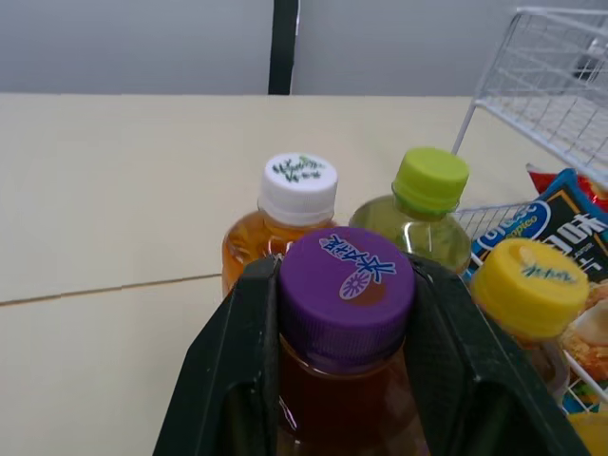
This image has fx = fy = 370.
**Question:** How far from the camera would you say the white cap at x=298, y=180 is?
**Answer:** 131 mm

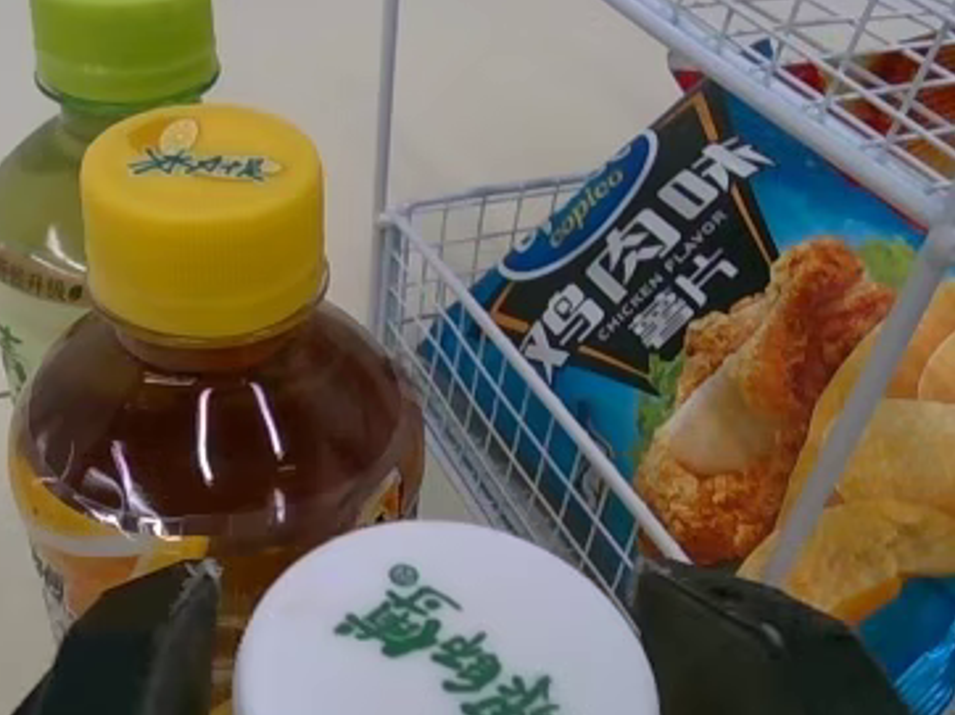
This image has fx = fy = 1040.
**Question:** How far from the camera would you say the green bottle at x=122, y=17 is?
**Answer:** 159 mm

